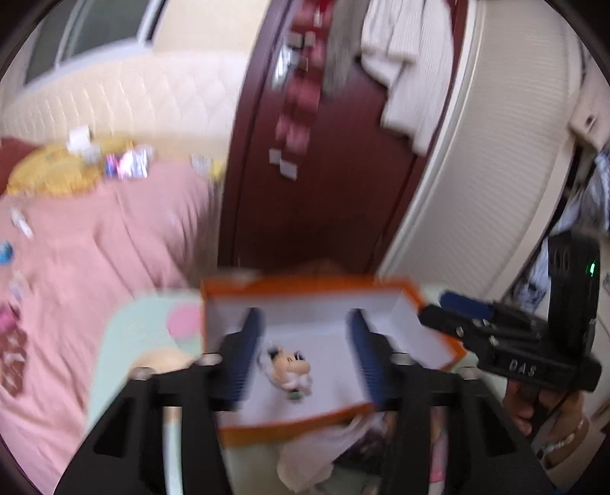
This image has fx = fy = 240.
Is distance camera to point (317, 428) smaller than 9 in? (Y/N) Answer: Y.
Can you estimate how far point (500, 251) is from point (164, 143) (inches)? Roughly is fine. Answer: 48 in.
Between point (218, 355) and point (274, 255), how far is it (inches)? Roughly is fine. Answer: 39 in.
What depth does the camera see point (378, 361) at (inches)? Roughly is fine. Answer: 3 in.
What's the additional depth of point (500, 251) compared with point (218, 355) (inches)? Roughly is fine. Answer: 18 in.
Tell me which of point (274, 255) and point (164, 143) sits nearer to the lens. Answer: Point (164, 143).
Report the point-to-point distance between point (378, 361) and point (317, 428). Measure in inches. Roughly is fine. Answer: 4 in.
